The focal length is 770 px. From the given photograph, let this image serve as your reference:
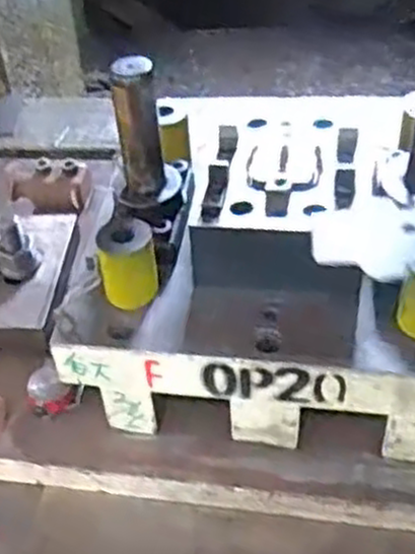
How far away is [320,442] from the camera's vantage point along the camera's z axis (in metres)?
0.598

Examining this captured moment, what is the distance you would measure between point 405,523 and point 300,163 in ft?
0.900

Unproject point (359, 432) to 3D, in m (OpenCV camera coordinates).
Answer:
(0.115, 0.119, 0.597)

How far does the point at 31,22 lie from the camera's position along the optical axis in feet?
3.987

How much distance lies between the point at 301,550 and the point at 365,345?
15.6 centimetres

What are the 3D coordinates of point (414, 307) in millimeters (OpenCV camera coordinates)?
(140, 22, 548)

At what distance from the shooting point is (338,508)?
576 millimetres

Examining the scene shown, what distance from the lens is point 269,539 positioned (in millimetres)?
567

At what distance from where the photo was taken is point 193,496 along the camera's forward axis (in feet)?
1.908

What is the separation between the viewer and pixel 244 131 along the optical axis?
655mm

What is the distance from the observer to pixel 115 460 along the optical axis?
0.614 meters

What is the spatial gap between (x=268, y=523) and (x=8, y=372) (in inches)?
10.51

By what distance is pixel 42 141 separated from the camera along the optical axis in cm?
103.3

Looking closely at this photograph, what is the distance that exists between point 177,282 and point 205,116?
175 mm

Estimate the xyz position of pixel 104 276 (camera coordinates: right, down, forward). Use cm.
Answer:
(-7.8, 0.0, 57.5)

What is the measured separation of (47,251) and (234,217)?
24.0 cm

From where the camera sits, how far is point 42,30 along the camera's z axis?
1.262 m
